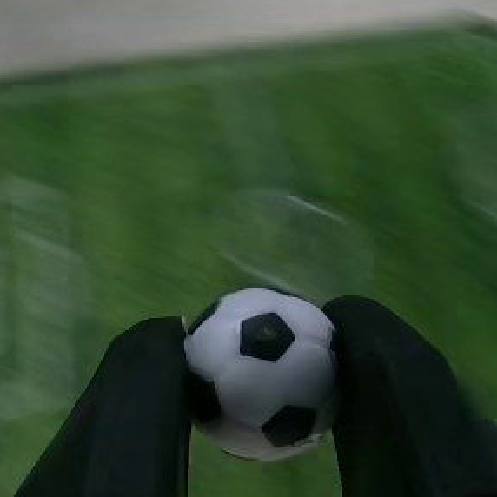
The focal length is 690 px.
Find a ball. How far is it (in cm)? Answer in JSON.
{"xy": [261, 374], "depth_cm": 8.3}
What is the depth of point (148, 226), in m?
0.214
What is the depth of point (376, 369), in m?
0.077
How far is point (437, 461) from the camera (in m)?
0.063
